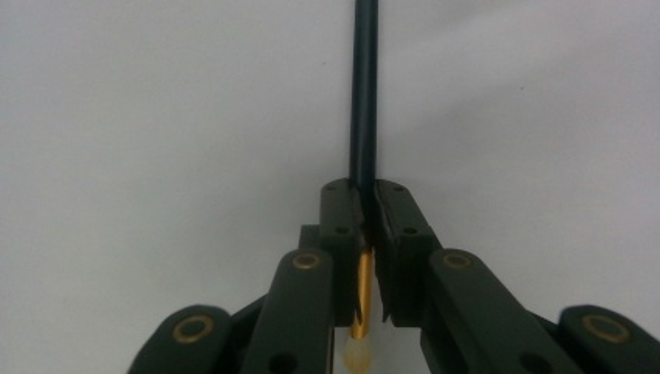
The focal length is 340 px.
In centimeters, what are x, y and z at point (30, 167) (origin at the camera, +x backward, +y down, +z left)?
(-10.3, -0.6, 9.2)

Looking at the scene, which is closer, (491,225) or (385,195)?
(385,195)

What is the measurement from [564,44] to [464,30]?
32 millimetres

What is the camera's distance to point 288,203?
107mm

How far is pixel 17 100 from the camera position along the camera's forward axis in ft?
0.329

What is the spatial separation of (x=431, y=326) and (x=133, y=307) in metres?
0.095

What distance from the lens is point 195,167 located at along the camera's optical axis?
0.105 metres

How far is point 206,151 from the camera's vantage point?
0.104 meters

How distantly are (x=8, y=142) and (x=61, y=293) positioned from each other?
50 millimetres

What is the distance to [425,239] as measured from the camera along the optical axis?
70 millimetres

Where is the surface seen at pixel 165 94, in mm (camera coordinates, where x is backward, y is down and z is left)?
(-101, -28, 50)

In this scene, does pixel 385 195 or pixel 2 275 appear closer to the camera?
pixel 385 195

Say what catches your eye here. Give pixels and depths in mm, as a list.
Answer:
- thin dark brush (361,100): 101 mm

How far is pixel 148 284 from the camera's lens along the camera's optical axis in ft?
0.359

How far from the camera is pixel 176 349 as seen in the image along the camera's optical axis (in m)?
0.051

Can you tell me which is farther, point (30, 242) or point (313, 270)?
point (30, 242)

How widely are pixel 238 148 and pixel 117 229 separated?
1.85 inches

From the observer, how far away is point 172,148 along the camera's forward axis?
0.340 ft
